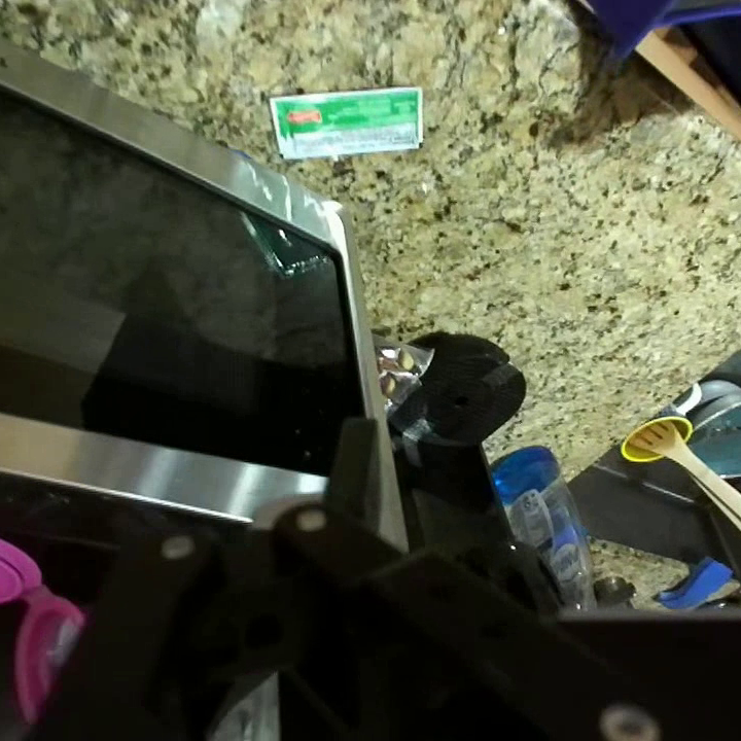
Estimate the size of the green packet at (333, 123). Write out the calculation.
Physical span ≈ 9.3 cm
Opposite edges: (275, 128), (421, 117)
Span in the image = √((421 − 275)² + (128 − 117)²) = 146 px
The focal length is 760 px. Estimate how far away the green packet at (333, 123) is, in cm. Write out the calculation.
Distance = focal length × physical span ÷ span in the image = 760 × 9.3 ÷ 146 = 48.4 cm
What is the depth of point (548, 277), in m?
0.607
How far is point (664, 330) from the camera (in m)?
0.683
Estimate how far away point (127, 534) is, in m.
0.275
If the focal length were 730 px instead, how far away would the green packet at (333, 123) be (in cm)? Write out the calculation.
Distance = focal length × physical span ÷ span in the image = 730 × 9.3 ÷ 146 = 46.5 cm
